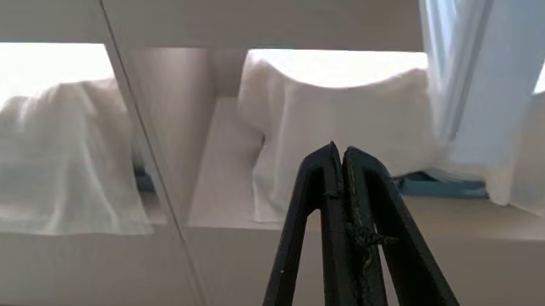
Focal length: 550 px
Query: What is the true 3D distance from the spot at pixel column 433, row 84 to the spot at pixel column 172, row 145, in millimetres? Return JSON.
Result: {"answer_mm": 577}
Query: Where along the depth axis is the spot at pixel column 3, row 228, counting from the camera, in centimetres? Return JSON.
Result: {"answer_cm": 103.7}
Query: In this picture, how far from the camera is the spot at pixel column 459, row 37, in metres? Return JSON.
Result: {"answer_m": 0.319}
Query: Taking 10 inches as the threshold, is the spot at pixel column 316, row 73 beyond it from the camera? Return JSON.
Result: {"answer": true}
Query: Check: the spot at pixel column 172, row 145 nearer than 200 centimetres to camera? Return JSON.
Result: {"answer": true}
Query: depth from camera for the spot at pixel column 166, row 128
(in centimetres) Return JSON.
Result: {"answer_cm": 87.6}
